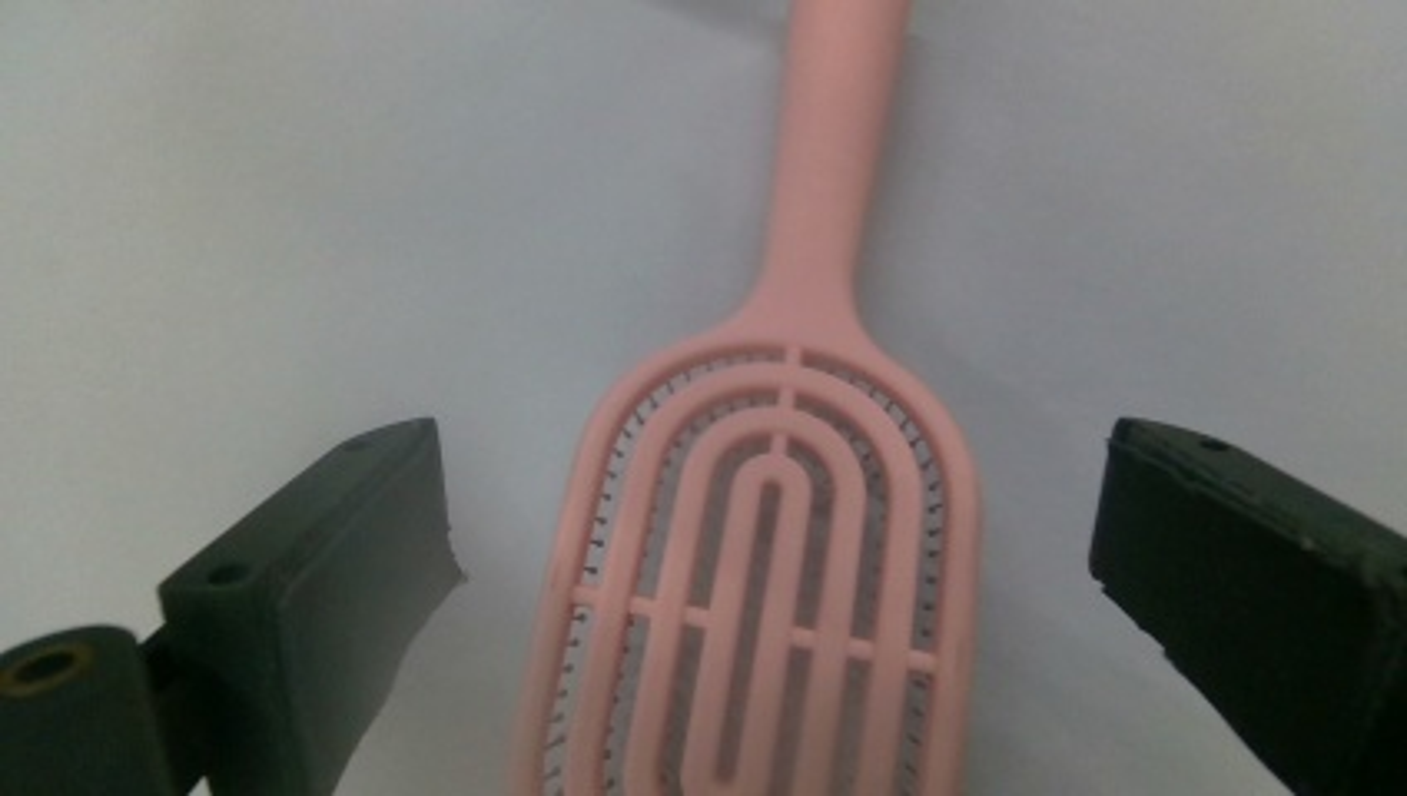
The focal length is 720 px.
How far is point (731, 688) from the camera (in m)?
0.12
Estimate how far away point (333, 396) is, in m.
0.19
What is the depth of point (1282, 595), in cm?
6.7
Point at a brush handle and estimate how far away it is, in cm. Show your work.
Position in the image: (851, 38)
Endpoints: (776, 151), (875, 163)
Size in pixels = √((875 - 776)² + (163 - 151)²) = 100 px
Physical size ≈ 2.2 cm
Distance from the camera = focal length · physical size / size in pixels = 720 · 2.2 / 100 = 15.8 cm
